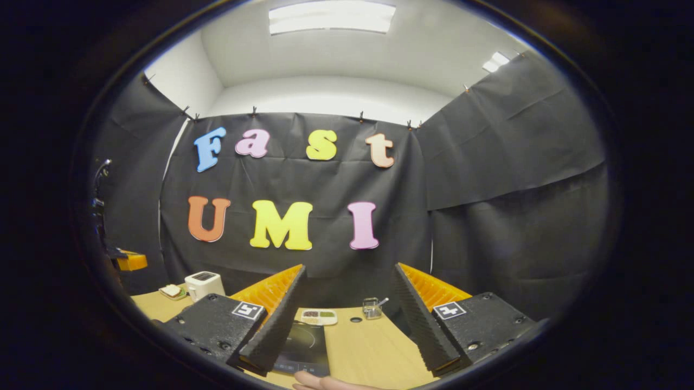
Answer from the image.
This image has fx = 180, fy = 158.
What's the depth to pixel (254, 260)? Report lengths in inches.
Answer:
About 33.1 in
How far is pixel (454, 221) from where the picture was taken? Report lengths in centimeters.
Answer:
About 81.2 cm
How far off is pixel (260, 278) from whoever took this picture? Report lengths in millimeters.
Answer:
About 816 mm
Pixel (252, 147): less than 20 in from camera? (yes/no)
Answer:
No
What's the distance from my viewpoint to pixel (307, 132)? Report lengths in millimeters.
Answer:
About 1135 mm
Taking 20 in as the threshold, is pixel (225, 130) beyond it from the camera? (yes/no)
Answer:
Yes
